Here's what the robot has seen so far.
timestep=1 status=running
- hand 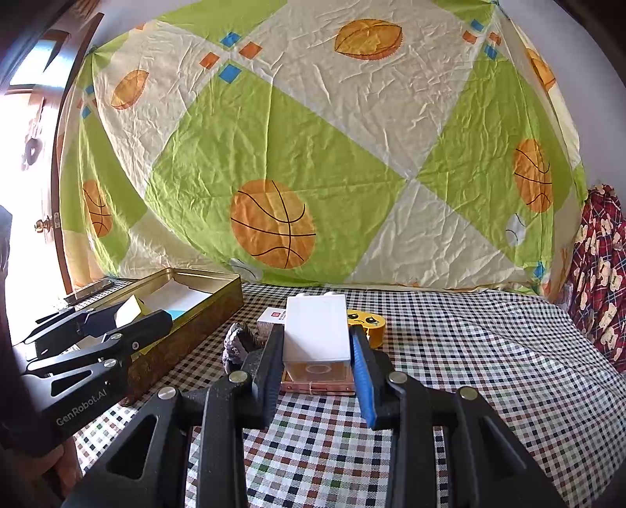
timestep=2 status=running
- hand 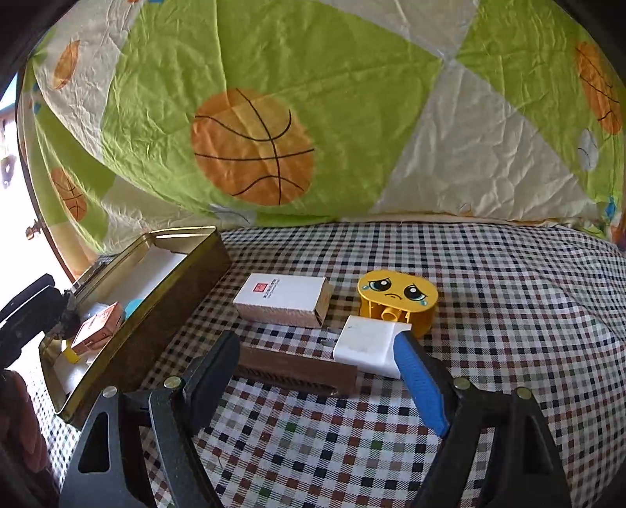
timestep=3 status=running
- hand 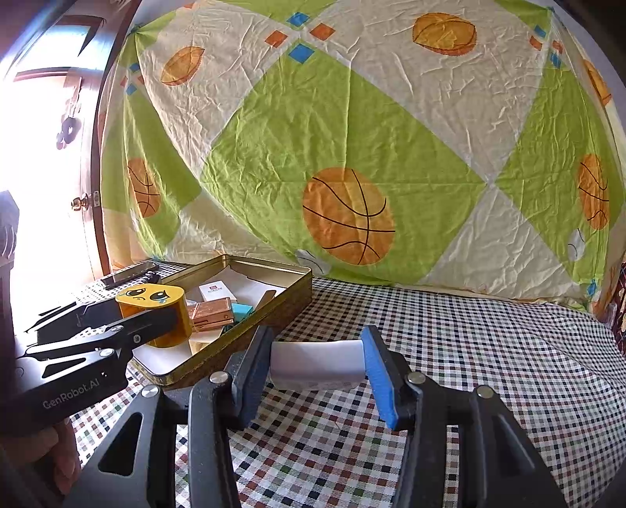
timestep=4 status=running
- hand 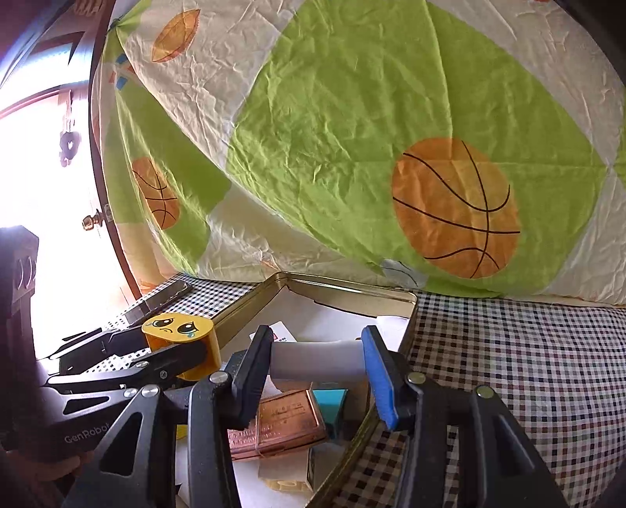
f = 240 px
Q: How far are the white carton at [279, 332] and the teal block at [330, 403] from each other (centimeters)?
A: I'd say 10.7 cm.
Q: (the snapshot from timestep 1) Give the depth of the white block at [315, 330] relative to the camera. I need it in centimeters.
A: 11.3 cm or so.
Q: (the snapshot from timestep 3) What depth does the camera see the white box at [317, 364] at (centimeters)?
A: Estimated at 10.7 cm.
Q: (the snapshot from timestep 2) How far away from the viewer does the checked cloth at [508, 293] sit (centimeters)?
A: The camera is 17.4 cm from the checked cloth at [508, 293].
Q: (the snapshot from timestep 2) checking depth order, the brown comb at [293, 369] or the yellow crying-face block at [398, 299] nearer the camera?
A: Closer: the brown comb
